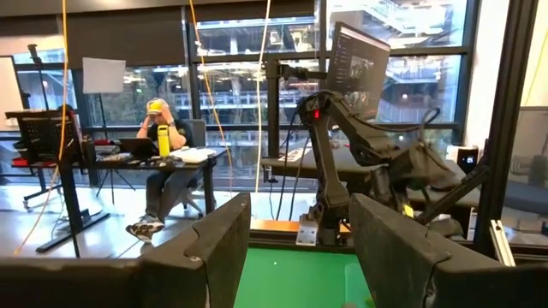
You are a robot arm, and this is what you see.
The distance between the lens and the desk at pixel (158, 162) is 184 centimetres.
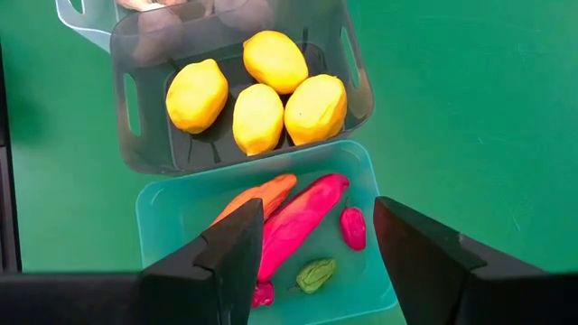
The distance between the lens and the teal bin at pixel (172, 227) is 28 centimetres.
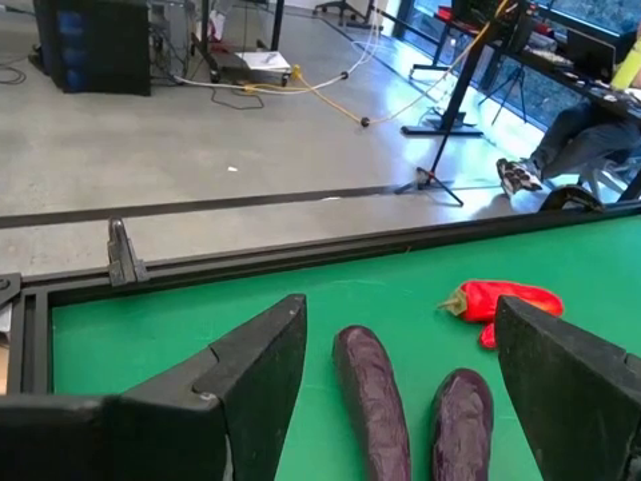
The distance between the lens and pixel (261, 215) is 176 centimetres.
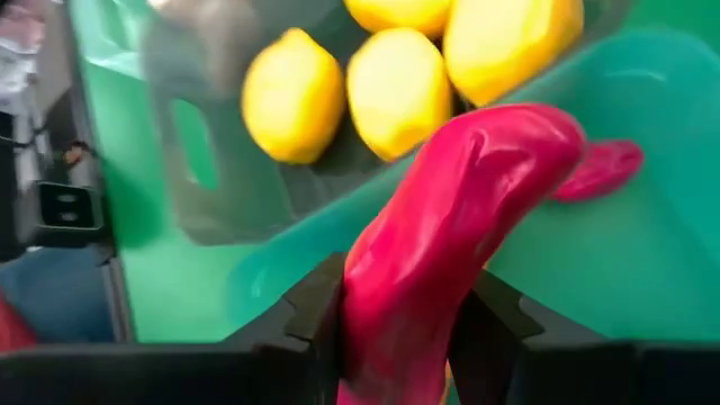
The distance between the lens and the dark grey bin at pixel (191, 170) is 19 centimetres.
